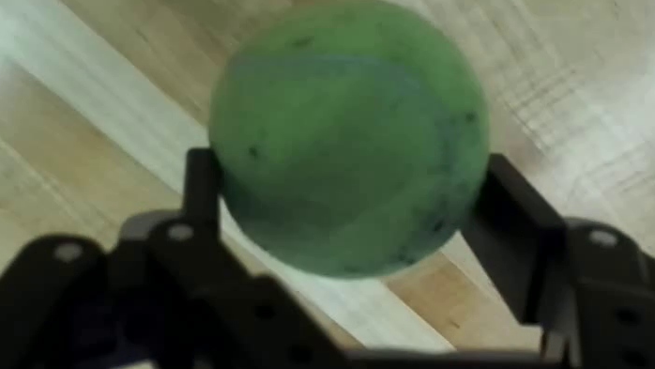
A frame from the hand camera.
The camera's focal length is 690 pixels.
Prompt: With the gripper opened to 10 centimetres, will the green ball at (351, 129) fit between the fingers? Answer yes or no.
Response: Yes.

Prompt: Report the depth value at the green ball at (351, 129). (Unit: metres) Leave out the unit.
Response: 0.142

